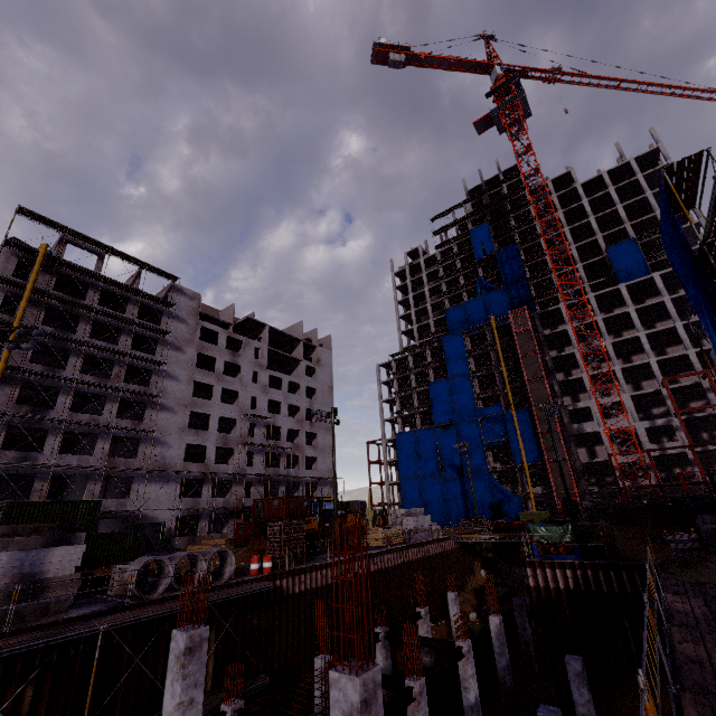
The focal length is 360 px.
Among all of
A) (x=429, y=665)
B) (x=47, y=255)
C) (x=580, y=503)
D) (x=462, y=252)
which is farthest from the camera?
(x=462, y=252)

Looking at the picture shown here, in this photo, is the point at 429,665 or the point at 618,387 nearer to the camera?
the point at 429,665

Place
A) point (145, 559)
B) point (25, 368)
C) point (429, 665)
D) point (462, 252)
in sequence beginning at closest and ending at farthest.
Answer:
point (145, 559), point (429, 665), point (25, 368), point (462, 252)

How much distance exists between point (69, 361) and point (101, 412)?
6.27m

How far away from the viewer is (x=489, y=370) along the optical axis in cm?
6562

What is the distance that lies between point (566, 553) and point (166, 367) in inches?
1713

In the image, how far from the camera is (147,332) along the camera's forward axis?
4306cm

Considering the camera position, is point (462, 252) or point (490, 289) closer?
point (490, 289)

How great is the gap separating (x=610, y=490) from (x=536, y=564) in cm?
3625

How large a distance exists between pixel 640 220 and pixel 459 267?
1188 inches

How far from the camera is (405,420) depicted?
240ft

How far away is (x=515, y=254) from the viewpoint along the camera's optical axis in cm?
6688

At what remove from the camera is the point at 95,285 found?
39.9m

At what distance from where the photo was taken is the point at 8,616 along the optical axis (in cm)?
1252

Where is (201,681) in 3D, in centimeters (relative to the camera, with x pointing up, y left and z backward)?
(-743, 358, -821)

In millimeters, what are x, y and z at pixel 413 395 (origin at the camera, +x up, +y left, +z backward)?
(-7243, -10702, -69188)

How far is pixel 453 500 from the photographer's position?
5725 centimetres

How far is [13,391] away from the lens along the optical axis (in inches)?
1212

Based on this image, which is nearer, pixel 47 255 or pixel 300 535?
pixel 300 535

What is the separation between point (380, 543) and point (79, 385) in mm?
33298

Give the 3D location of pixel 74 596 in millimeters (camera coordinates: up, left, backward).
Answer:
(-11780, 13987, -17656)

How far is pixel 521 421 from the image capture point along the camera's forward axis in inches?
2141

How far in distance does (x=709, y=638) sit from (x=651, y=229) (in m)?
71.3
